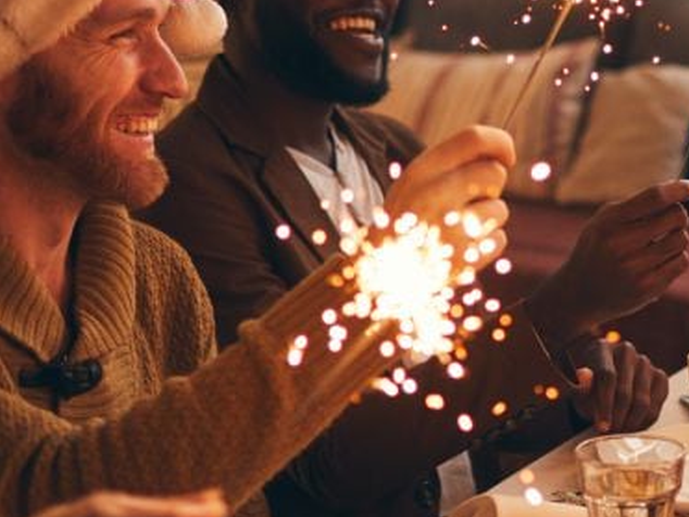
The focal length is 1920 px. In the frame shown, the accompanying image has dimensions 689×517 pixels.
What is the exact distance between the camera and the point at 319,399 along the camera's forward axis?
70.4 inches

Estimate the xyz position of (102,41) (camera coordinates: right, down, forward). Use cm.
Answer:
(-26, -23, 210)

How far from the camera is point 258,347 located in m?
1.78

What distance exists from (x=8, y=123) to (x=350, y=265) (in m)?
0.51

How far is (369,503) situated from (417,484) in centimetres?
11

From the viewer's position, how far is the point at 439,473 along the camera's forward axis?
2733 millimetres

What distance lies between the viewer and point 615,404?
2387 millimetres

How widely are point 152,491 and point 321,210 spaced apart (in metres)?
1.11

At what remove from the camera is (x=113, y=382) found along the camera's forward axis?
2126 mm

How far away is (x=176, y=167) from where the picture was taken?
9.06 feet

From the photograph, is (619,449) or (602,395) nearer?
(619,449)

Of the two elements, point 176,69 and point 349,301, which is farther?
point 176,69

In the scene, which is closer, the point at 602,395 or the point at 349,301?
the point at 349,301

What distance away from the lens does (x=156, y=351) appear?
231 centimetres

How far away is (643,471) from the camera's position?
1.76m

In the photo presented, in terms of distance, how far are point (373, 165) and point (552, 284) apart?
0.82 meters

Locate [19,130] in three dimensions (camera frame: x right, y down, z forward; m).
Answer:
(-0.34, -0.14, 2.08)

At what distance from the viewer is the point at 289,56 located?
2878 mm

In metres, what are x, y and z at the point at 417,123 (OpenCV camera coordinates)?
(0.21, -0.38, 5.40)

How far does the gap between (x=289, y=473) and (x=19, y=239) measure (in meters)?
0.55

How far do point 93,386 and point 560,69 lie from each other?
132 inches
